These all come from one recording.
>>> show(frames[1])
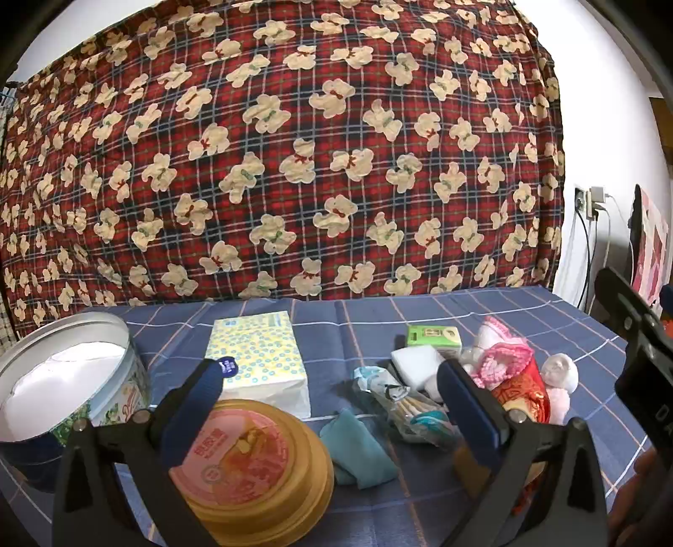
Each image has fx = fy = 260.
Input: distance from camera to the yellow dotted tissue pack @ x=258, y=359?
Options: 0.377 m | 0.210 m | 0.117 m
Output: 0.210 m
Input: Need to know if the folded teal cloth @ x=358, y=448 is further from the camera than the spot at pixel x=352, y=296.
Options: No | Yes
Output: No
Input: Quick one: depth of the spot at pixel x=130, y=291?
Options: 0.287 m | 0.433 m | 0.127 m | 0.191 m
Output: 0.433 m
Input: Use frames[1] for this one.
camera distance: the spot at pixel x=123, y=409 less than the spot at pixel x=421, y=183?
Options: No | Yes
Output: Yes
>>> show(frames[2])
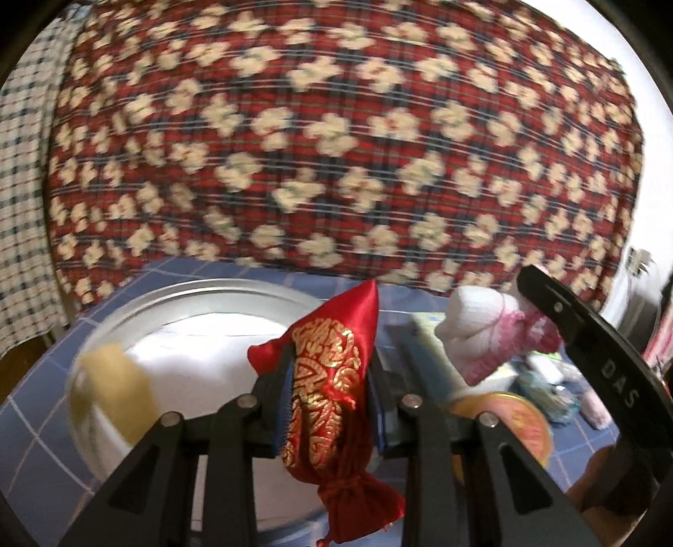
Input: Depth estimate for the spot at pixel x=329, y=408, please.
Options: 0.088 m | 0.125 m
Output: 0.088 m
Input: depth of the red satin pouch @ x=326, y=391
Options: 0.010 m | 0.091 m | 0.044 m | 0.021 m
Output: 0.091 m
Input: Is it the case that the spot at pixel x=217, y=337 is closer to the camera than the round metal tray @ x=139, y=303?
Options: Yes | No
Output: No
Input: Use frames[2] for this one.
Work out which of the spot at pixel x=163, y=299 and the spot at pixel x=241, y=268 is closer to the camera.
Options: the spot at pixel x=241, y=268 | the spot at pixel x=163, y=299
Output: the spot at pixel x=163, y=299
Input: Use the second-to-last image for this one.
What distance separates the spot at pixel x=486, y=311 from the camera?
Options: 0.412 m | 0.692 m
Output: 0.412 m
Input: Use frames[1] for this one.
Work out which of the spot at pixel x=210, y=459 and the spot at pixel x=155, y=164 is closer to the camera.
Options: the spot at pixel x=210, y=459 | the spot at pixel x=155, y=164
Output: the spot at pixel x=210, y=459
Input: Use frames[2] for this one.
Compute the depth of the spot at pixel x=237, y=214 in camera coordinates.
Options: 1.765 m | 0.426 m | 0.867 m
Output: 0.426 m
